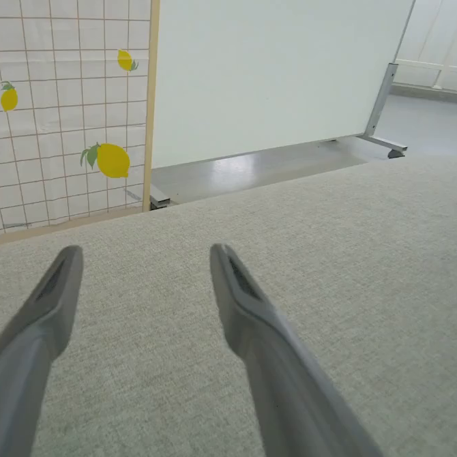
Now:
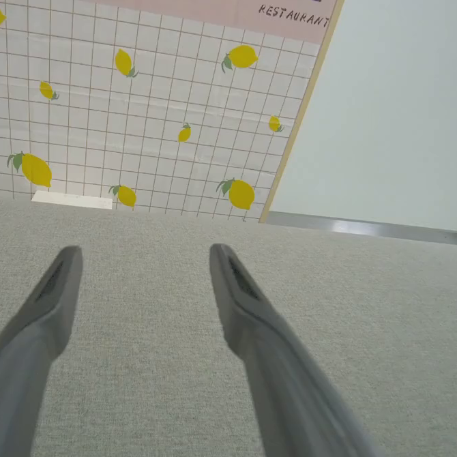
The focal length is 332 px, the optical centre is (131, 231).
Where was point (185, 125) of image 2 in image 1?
[6, 86]
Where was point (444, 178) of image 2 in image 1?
[307, 88]
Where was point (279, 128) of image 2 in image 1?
[133, 65]
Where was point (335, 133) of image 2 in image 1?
[196, 61]
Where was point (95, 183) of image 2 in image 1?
out of view
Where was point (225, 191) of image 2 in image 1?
[92, 162]
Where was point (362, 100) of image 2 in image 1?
[214, 16]
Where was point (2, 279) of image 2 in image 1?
out of view
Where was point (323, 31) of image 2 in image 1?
out of view
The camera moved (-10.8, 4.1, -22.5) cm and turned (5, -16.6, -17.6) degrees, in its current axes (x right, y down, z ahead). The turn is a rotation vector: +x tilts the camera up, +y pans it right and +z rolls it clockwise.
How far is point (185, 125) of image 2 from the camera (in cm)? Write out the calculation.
Same point in image 1: (6, 86)
Lens distortion: small
Without the rotation = (6, 86) rotated by (-5, 16.6, 17.6) degrees = (149, 110)
Shift in x = 149 - 185 = -36 px
Pixels from centre = 149 - 131 = 18 px
Depth = (focal length · move right - pixels from centre · move ahead) / shift = (332 · (-10.8) - 18 · (-22.5)) / (-36) = (-3585.6 - (-405)) / (-36) = -3180.6 / (-36) = 88.3 cm
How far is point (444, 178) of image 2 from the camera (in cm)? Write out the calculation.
Same point in image 1: (307, 88)
Lens distortion: too large to triangulate
Estimated depth ≈ 118.8 cm
